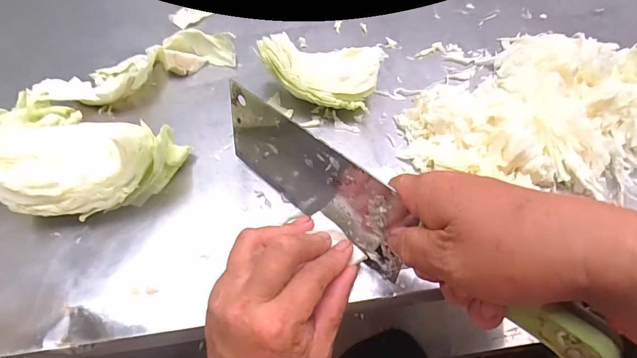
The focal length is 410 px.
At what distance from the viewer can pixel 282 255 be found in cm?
23.6

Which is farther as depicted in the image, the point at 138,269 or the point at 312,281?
the point at 138,269

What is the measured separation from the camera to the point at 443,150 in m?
0.357

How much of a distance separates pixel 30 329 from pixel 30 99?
22.8 centimetres

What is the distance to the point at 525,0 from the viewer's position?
0.530 meters

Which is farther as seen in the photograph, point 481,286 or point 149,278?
point 149,278

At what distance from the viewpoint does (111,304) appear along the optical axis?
0.287 meters

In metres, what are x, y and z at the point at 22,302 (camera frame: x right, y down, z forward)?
(-0.209, 0.087, 0.286)

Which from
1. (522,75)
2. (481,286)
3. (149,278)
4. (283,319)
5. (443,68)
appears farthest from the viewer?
(443,68)

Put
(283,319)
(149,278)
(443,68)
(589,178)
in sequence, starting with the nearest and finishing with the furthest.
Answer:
(283,319) → (149,278) → (589,178) → (443,68)

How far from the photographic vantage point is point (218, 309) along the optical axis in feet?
0.795

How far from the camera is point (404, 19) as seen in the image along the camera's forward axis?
515 millimetres

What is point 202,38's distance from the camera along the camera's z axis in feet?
1.539

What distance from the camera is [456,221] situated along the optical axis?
0.193 metres

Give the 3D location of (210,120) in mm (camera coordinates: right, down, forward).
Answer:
(-109, -59, 409)

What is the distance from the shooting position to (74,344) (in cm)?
27.9

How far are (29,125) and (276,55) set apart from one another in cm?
22.5

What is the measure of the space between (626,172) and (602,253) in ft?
0.782

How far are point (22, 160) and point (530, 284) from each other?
0.362 meters

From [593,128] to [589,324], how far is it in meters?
0.220

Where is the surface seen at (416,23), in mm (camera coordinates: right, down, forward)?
(123, -194, 508)

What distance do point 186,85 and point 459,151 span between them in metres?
0.301
